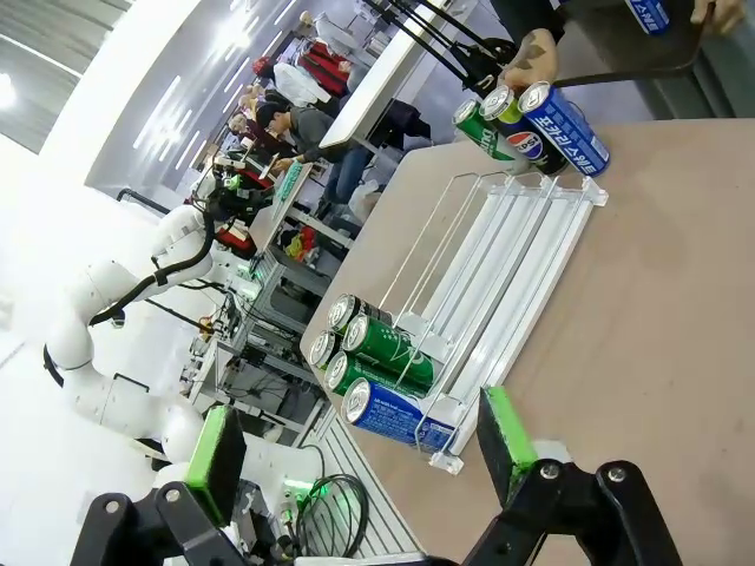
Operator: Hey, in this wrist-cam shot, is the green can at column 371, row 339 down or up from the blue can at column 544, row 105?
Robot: down
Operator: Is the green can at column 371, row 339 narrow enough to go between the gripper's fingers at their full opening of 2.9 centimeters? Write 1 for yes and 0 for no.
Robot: 0
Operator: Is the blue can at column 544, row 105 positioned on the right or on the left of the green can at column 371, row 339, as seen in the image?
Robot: right
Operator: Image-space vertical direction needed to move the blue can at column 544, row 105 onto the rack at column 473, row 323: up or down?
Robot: down
